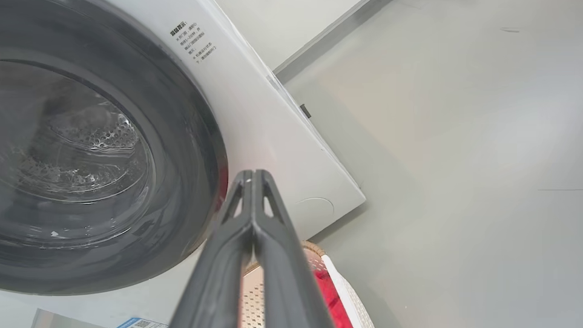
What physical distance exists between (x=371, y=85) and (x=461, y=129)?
32.9cm

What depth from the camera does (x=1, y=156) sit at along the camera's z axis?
14.97 inches

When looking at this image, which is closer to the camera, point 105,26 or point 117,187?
point 105,26

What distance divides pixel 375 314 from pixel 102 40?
55.0cm

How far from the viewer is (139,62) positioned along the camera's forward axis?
316 millimetres

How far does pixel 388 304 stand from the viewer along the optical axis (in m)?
0.505

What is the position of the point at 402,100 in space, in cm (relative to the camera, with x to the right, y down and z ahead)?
(27.6, -16.0, 78.2)

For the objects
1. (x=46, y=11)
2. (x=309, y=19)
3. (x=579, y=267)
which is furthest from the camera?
(x=309, y=19)

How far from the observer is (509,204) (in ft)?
1.633

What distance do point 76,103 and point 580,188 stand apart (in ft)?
2.334

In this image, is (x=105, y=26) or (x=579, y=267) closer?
(x=105, y=26)

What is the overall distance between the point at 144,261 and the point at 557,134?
721 mm

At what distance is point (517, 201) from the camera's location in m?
0.496

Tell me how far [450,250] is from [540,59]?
43.7 centimetres

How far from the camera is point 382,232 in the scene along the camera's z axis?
595 mm

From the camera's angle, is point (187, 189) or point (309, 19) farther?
point (309, 19)

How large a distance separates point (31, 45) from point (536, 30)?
0.896 metres

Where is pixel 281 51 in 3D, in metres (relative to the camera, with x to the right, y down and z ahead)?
(-0.037, -0.403, 1.080)

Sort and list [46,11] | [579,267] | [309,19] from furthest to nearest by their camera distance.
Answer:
[309,19]
[579,267]
[46,11]

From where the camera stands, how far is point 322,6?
1.009 m

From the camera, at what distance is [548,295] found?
1.313 ft

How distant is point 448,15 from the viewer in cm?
87.4

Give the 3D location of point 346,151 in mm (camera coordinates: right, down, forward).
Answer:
(139, -33, 787)
